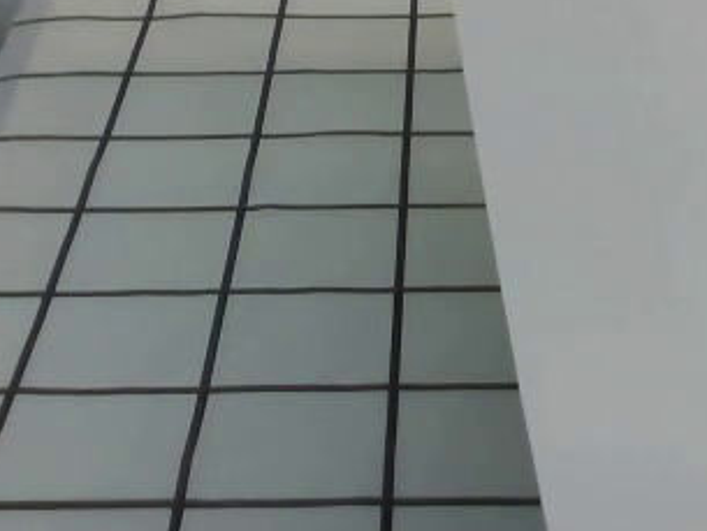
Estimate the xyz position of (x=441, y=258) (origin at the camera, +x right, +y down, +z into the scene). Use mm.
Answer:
(26, -2, 407)

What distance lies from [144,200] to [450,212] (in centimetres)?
9.5

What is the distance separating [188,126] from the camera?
469 millimetres

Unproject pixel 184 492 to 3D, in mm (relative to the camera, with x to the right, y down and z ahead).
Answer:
(-41, 56, 345)

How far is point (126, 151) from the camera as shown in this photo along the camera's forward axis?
18.08 inches

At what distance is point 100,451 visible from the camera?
0.36 meters

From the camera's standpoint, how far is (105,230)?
427mm

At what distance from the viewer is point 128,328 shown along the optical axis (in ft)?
1.29

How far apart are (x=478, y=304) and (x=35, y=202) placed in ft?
0.47

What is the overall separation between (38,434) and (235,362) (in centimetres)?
5.4

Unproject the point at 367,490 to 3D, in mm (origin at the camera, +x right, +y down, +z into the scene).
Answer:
(3, 55, 340)

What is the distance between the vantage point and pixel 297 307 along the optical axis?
15.56 inches

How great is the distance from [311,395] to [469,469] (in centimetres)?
4.9

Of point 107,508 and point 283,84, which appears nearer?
point 107,508

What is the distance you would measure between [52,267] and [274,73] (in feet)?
0.39

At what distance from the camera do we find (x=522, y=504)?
1.090 ft

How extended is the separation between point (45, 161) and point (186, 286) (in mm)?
83

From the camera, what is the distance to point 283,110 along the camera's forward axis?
473 millimetres

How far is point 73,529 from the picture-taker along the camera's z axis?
338mm
